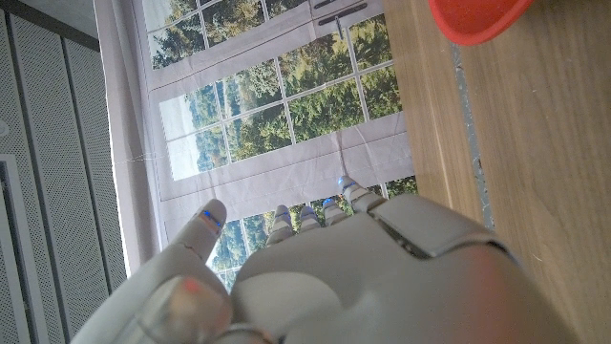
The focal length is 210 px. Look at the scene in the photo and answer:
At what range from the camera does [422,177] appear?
46.6 cm

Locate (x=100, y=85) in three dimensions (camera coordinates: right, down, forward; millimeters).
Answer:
(-1235, -519, 1319)

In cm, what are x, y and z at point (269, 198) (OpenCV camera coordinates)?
(-8.5, 5.4, 58.5)

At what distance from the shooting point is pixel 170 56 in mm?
661

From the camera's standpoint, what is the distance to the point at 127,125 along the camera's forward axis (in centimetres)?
67.0

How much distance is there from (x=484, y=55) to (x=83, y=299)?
5.379 ft

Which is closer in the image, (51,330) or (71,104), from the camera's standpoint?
(51,330)

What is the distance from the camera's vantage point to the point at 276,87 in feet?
1.92

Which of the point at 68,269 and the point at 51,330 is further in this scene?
the point at 68,269

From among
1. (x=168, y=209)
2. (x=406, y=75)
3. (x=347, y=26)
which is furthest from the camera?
(x=168, y=209)

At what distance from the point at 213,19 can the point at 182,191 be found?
1.567 feet

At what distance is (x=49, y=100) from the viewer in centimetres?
106.7

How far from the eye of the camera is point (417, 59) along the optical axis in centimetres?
37.9

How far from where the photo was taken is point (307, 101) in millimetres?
567

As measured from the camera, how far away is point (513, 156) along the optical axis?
0.669ft

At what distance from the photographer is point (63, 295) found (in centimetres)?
98.0

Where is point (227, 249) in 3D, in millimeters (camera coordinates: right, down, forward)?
(-208, 191, 609)

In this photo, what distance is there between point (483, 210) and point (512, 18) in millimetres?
222

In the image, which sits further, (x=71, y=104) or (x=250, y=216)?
(x=71, y=104)

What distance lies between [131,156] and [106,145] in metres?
0.90

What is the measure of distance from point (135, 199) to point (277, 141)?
475 millimetres

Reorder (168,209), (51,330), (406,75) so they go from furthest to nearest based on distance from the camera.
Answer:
(51,330), (168,209), (406,75)

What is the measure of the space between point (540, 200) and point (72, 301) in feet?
5.26
